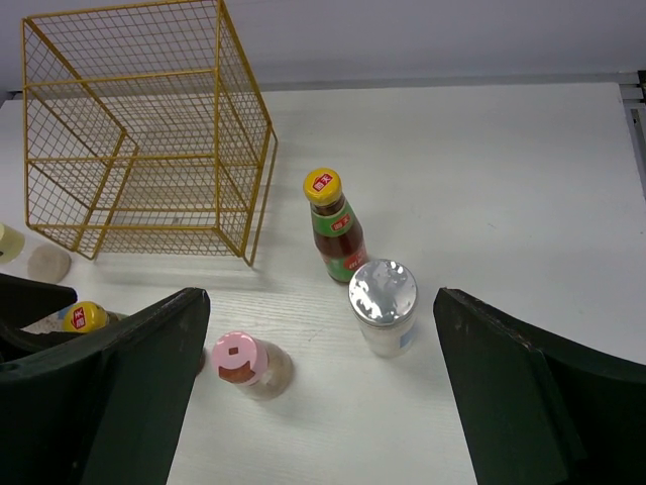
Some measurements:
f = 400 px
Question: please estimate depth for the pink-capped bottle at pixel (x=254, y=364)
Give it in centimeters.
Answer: Roughly 36.9 cm.

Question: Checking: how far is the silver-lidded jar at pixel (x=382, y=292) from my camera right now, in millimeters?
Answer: Roughly 332 mm.

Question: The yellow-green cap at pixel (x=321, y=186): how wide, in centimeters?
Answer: Roughly 3.3 cm.

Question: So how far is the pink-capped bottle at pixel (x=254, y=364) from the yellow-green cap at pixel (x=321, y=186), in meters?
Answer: Roughly 0.175 m.

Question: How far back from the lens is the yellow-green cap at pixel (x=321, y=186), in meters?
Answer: Roughly 0.340 m.

